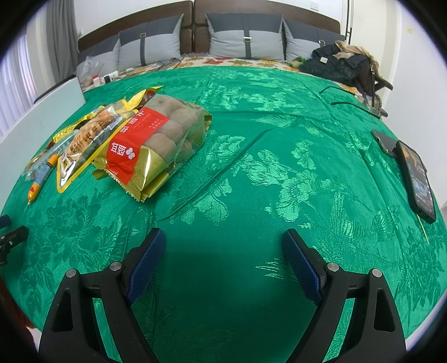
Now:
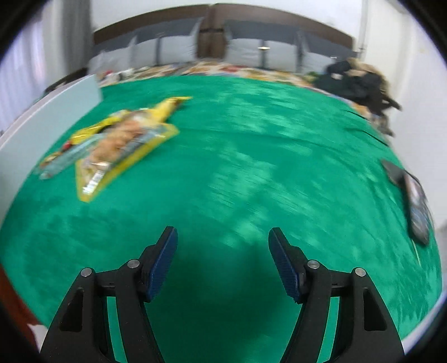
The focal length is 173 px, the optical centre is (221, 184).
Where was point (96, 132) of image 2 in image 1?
[74, 128]
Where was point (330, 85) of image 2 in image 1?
[318, 69]
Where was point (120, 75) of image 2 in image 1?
[106, 78]
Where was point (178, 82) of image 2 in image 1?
[158, 76]
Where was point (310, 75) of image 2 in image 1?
[296, 60]
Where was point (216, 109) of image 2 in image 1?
[192, 94]
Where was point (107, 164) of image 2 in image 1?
[80, 154]
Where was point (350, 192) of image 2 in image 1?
[339, 161]
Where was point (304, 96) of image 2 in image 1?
[286, 76]
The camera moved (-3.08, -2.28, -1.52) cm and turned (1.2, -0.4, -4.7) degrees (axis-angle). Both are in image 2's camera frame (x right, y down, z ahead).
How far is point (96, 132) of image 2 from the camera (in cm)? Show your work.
Match in image 1: (74, 128)
Lens distortion: too large to triangulate
Depth by eye: about 24.7 cm
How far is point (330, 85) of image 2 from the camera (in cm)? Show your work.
Match in image 1: (318, 69)
Lens distortion: too large to triangulate
Depth by eye: about 81.8 cm
